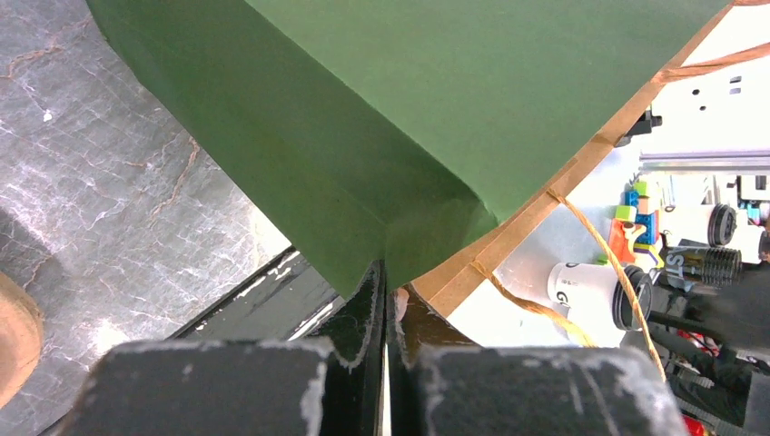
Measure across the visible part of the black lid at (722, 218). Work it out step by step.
Real size ≈ 8.1 cm
Endpoints: (722, 204), (722, 244)
Apparent size = 244 - 204 = 40 px
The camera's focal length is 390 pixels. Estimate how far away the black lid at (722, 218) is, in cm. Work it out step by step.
Distance = focal length * real size / apparent size = 390 * 8.1 / 40 = 79.0 cm
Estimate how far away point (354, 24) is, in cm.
10.6
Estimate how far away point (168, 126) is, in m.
0.273
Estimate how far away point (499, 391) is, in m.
0.031
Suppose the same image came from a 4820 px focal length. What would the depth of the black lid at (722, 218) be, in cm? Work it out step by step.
Distance = focal length * real size / apparent size = 4820 * 8.1 / 40 = 976.0 cm
